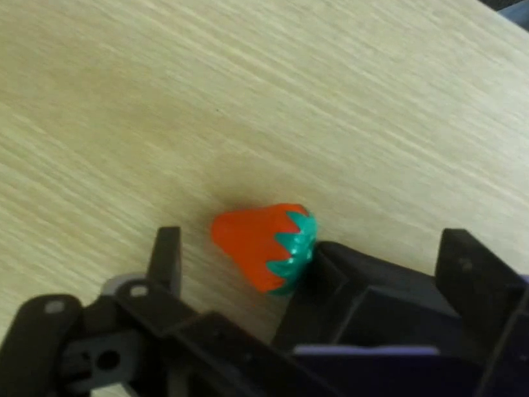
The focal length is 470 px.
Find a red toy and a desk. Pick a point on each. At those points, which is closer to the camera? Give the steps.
Red toy: at (254, 244), depth ≈ 21.3 cm
Desk: at (4, 114), depth ≈ 23.7 cm
Compare the depths: 21.3 < 23.7
Closer: red toy
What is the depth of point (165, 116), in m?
0.240
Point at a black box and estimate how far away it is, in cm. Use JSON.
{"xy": [321, 295], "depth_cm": 20.6}
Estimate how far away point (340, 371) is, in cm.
9.0
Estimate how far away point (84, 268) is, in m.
0.251
